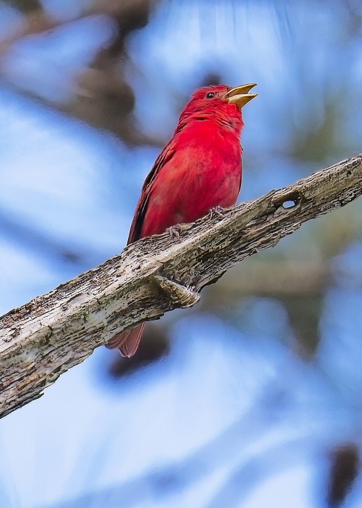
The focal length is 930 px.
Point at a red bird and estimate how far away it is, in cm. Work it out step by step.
Pixel: (191, 172)
Edge pixels: (109, 347), (236, 86)
Apparent size = √((236 - 109)² + (347 - 86)²) = 290 px
True size ≈ 16.0 cm
Distance = focal length · true size / apparent size = 930 · 16.0 / 290 = 51.3 cm
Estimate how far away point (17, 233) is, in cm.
59.0
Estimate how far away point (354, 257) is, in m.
0.607
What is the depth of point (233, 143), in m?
0.523
